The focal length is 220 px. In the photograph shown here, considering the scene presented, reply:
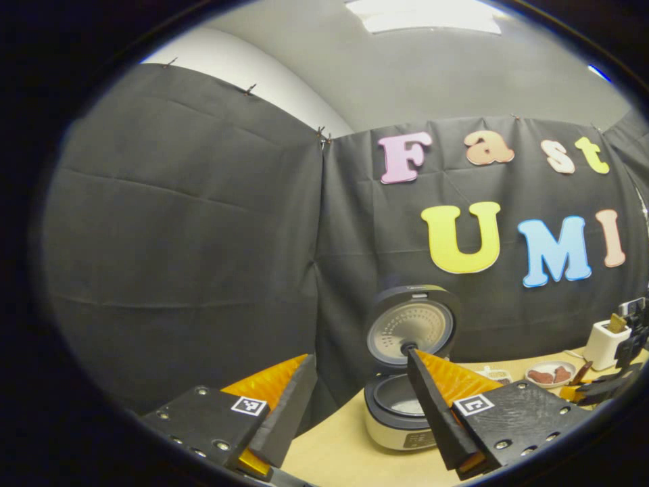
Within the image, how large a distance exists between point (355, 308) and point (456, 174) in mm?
864

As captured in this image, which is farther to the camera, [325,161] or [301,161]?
[325,161]

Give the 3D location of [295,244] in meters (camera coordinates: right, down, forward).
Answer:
(-0.138, 0.005, 1.023)

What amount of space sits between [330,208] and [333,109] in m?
2.307

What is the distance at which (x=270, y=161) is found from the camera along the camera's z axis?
0.961 m

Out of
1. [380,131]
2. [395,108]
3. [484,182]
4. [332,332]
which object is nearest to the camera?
[484,182]

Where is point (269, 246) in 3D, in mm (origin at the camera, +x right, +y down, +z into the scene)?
(-237, 14, 901)

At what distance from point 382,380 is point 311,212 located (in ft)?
3.076

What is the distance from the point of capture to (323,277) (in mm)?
1069

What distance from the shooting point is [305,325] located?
959mm

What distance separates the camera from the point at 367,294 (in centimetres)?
92.7

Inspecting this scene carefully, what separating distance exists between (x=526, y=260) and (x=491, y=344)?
432mm

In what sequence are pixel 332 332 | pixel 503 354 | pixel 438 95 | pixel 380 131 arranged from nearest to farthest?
pixel 503 354, pixel 332 332, pixel 380 131, pixel 438 95

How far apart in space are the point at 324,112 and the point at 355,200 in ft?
6.596

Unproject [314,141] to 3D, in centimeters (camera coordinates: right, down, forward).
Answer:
(-9.5, -75.8, 127.3)

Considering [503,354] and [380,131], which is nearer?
[503,354]

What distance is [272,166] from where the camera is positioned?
0.973 m

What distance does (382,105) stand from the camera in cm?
220.8

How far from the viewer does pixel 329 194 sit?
1166 mm

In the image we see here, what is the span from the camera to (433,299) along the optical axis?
401 mm

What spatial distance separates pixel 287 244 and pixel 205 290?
0.449 metres

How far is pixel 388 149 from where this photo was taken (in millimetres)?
1056

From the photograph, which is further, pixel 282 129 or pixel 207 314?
pixel 282 129
